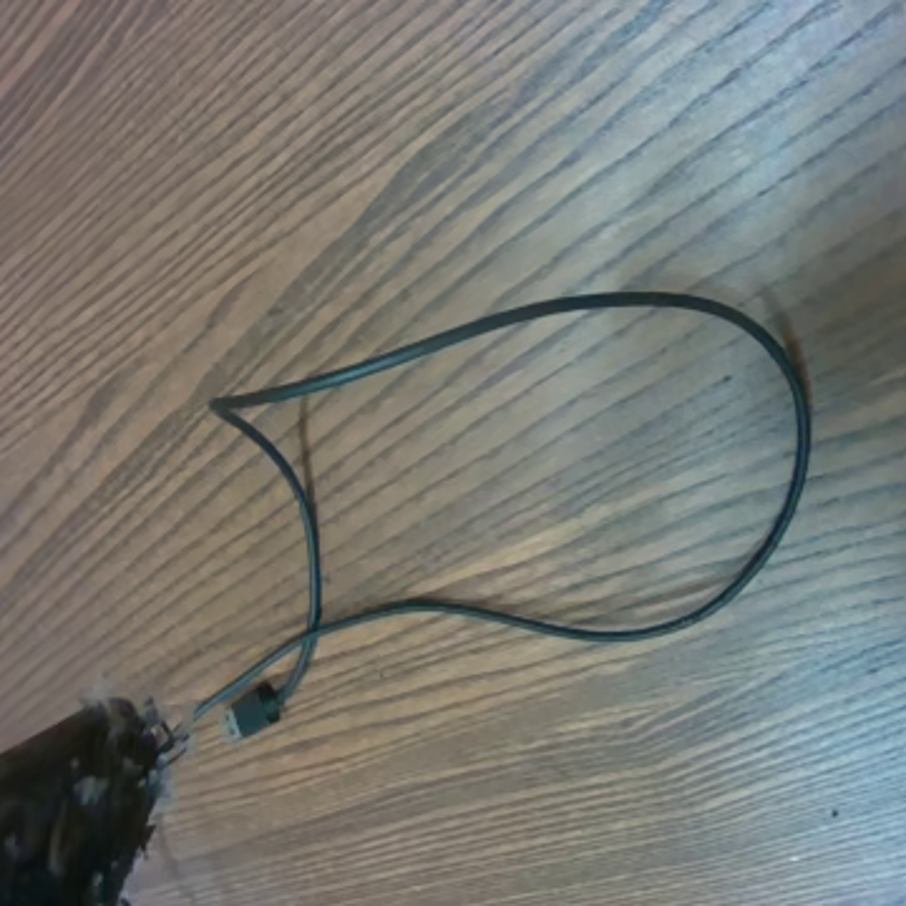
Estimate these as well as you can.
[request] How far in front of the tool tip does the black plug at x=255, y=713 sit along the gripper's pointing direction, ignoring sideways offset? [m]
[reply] 0.180 m
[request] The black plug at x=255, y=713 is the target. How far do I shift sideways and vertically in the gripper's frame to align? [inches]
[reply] 5.1 in left, 6.3 in down
